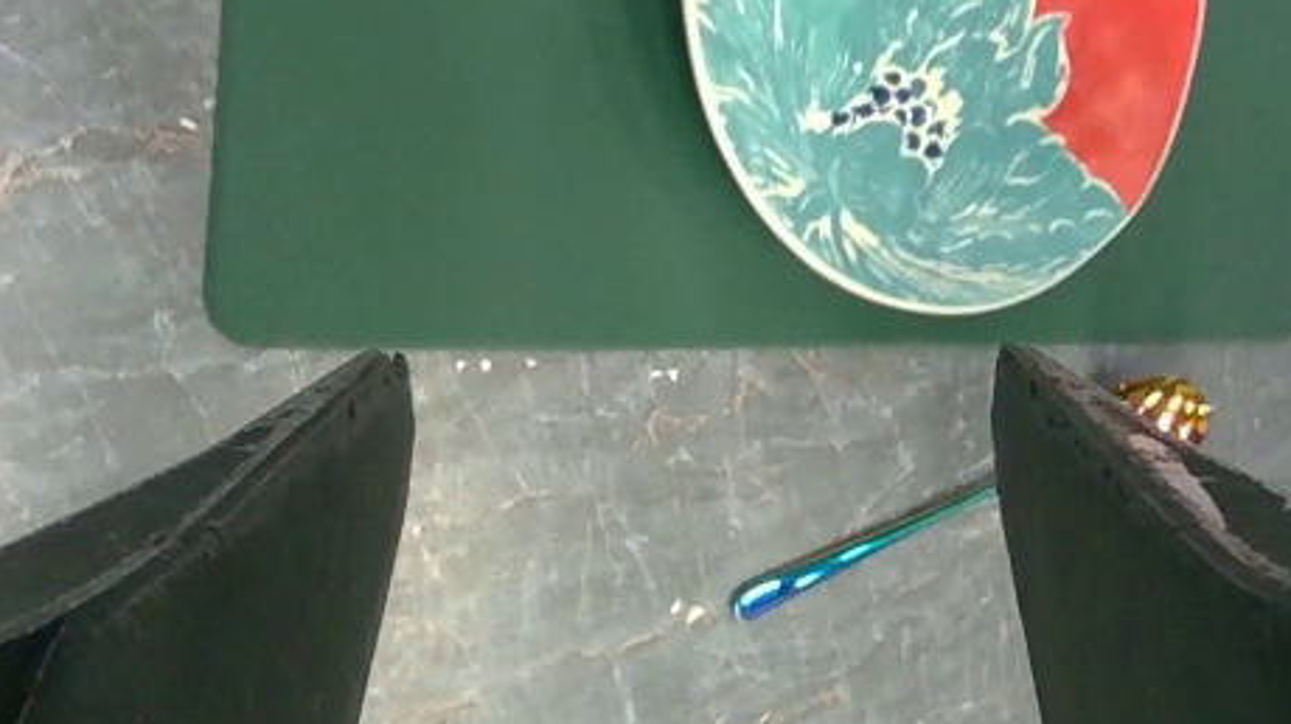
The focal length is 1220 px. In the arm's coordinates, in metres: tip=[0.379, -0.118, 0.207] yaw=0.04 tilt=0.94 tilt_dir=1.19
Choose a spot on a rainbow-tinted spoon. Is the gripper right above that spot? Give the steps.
Rainbow-tinted spoon: pixel (778, 582)
Where the gripper would land: (335, 257)
Offset right in the image ≈ 0.142 m
Offset up in the image ≈ -0.114 m
Image right, in the arm's axes = (cos(yaw), sin(yaw)) = (cos(0.04), sin(0.04)) = (0.999, 0.040)
Image up, in the arm's axes = (-sin(yaw), cos(yaw)) = (-0.040, 0.999)
Move = offset right * image right + offset up * image up = 0.142 * (0.999, 0.040) + (-0.114) * (-0.040, 0.999) = (0.146, -0.108) m
New position = tip + move = (0.379, -0.118) + (0.146, -0.108) = (0.525, -0.226) m
Length of the move = sqrt(0.146^2 + (-0.108)^2) = 0.182 m
Lined up (within 0.02 m)? 0.182 >= 0.02, so no
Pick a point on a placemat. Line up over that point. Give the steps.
Placemat: pixel (472, 189)
Where the gripper would land: (335, 257)
Offset right in the image ≈ 0.038 m
Offset up in the image ≈ 0.018 m
Image right, in the arm's axes = (cos(yaw), sin(yaw)) = (cos(0.04), sin(0.04)) = (0.999, 0.040)
Image up, in the arm's axes = (-sin(yaw), cos(yaw)) = (-0.040, 0.999)
Move = offset right * image right + offset up * image up = 0.038 * (0.999, 0.040) + 0.018 * (-0.040, 0.999) = (0.037, 0.020) m
New position = tip + move = (0.379, -0.118) + (0.037, 0.020) = (0.416, -0.098) m
Length of the move = sqrt(0.037^2 + 0.020^2) = 0.042 m
Lined up before moving (within 0.02 m)? 0.042 >= 0.02, so no
